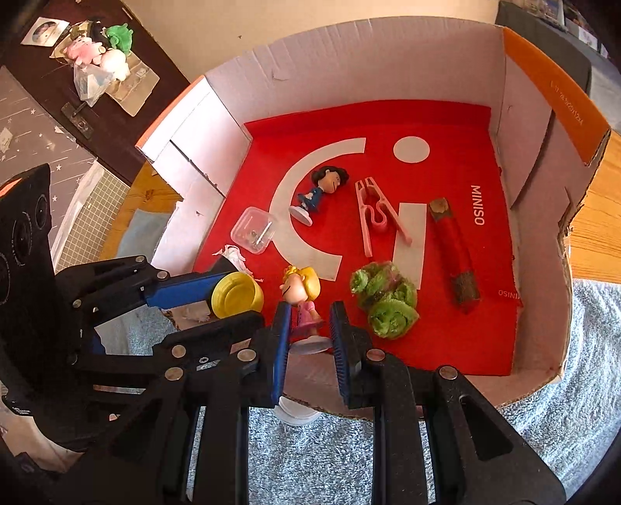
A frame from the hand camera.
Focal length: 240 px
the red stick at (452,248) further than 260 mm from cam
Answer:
no
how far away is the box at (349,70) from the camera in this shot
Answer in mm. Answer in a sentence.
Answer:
The box at (349,70) appears at a camera distance of 158 mm.
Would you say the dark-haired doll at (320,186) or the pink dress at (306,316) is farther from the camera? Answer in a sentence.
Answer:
Measured from the camera, the farther of the dark-haired doll at (320,186) and the pink dress at (306,316) is the dark-haired doll.
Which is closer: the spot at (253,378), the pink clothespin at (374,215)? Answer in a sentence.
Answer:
Checking the spot at (253,378) against the pink clothespin at (374,215), the one with less depth is the spot at (253,378).
